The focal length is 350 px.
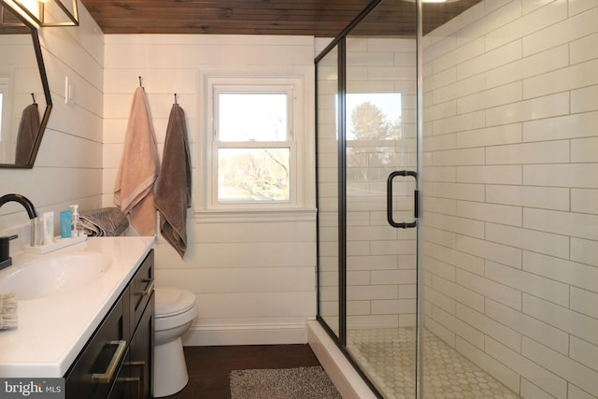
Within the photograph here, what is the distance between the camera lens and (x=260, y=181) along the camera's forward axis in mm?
2523

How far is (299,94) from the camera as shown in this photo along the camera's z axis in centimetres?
250

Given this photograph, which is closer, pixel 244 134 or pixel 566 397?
pixel 566 397

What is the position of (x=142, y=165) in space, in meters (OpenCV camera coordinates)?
(-1.01, -0.22, 2.29)

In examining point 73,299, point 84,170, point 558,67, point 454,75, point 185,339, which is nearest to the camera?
point 73,299

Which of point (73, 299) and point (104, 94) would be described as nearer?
point (73, 299)

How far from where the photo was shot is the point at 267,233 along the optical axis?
2494mm

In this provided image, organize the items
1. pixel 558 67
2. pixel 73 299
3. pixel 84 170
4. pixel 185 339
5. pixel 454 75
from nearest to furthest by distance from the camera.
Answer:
pixel 73 299, pixel 558 67, pixel 454 75, pixel 84 170, pixel 185 339

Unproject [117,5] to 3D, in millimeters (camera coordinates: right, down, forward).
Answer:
(-1036, -1108, 2021)

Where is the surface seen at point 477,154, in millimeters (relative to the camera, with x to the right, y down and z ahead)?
(873, -219, 1730)

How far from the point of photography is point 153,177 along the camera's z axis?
7.54 feet

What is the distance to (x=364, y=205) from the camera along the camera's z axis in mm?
1902

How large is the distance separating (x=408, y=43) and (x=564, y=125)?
27.1 inches

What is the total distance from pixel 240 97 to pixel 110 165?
3.25ft

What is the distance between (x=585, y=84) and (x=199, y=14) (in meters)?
1.98

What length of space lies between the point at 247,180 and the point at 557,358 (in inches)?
76.3

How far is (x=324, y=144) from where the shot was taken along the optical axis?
2.42m

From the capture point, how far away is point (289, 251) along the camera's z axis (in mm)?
2514

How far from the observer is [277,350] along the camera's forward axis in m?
2.41

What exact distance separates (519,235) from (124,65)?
2.53 metres

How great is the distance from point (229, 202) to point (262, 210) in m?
0.24

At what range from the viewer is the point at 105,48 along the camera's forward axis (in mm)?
2371

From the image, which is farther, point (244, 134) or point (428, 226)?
point (244, 134)
